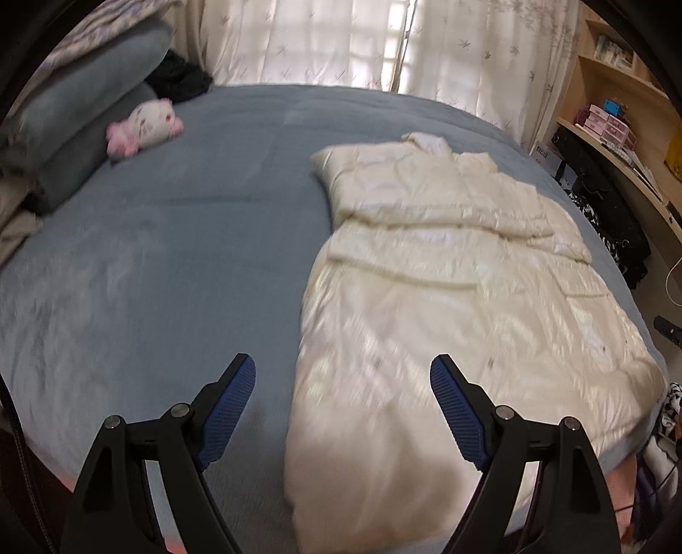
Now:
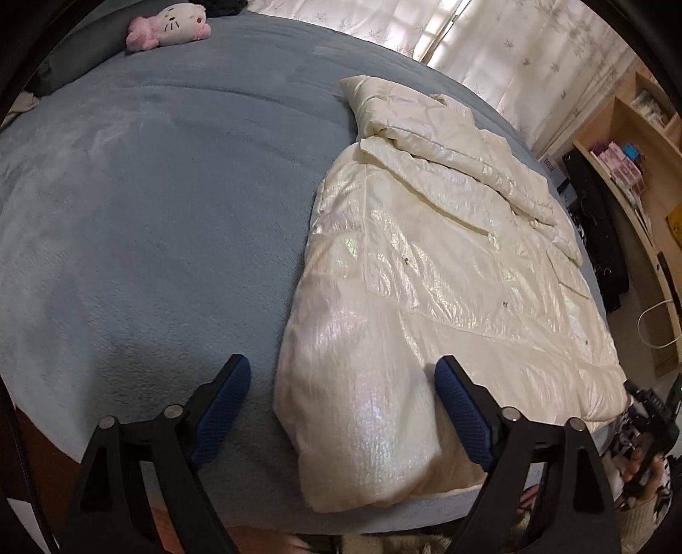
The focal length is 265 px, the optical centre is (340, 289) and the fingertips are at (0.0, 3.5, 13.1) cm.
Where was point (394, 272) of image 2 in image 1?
[365, 379]
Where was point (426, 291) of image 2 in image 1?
[398, 385]
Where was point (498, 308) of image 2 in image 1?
[482, 371]
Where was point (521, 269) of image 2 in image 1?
[514, 310]
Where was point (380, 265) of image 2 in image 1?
[351, 377]
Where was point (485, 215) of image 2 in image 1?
[470, 266]
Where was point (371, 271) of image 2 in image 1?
[343, 386]
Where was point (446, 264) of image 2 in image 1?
[422, 346]
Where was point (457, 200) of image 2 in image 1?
[437, 264]
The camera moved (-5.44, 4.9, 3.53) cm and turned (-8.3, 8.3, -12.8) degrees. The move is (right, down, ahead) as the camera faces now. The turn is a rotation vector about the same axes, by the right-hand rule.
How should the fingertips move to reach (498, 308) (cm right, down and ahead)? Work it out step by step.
In image 1: (482, 371)
Lens distortion: significant, but it mostly cancels in the depth
Without the rotation = (482, 371) rotated by (8.3, -8.3, 12.8) degrees = (417, 350)
Parallax in x = 417 - 498 = -81 px
Pixels from centre = 417 - 340 = 77 px
Depth = (focal length * move right - pixels from centre * move ahead) / parallax = (265 * (-5.44) - 77 * 3.53) / (-81) = (-1441.6 - 271.81) / (-81) = -1713.41 / (-81) = 21.2 cm
Right of the camera ~ 14.5 cm
Down from the camera ~ 1.7 cm
Offset = (right, down, depth) - fingertips = (14.5, 1.7, 21.2) - (0.0, 3.5, 13.1) = (14.5, -1.8, 8.1) cm
Between the fingers? no
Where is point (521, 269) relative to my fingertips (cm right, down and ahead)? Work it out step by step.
In image 1: (514, 310)
Lens distortion: too large to triangulate
Estimated depth ~ 26.5 cm
Right of the camera ~ 21.7 cm
Down from the camera ~ -2.3 cm
Offset = (right, down, depth) - fingertips = (21.7, -2.3, 26.5) - (0.0, 3.5, 13.1) = (21.7, -5.8, 13.4) cm
Between the fingers? no
